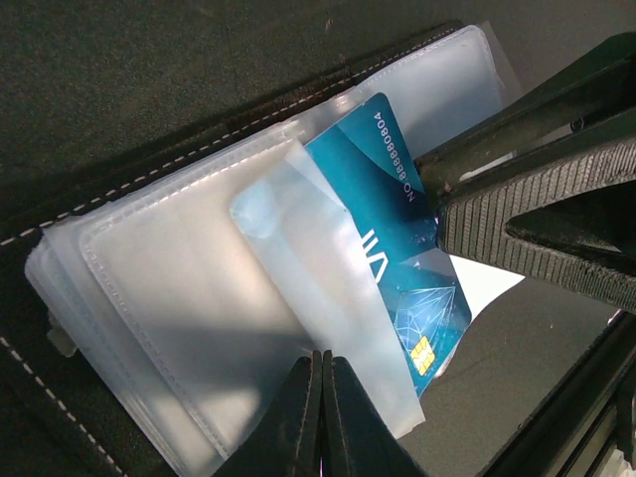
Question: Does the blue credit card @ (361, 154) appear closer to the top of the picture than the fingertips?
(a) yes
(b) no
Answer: a

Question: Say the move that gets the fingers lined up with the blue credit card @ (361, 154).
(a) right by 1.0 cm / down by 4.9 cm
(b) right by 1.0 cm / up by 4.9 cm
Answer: b

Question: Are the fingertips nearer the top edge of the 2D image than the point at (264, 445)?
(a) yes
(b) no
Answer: a

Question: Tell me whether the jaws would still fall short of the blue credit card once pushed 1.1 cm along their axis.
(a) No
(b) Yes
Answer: b

